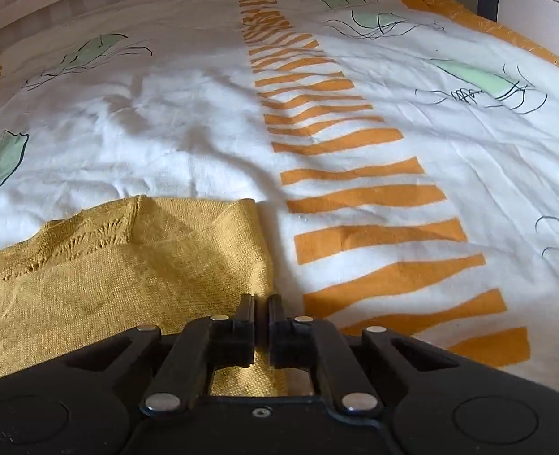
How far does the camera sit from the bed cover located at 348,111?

26.9 cm.

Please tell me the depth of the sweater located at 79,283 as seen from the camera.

15.1 cm.

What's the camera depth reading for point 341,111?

27.2 cm.

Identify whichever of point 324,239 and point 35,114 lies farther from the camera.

Point 35,114.

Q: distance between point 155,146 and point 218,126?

5.5 cm.

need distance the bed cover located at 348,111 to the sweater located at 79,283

23.9 cm.

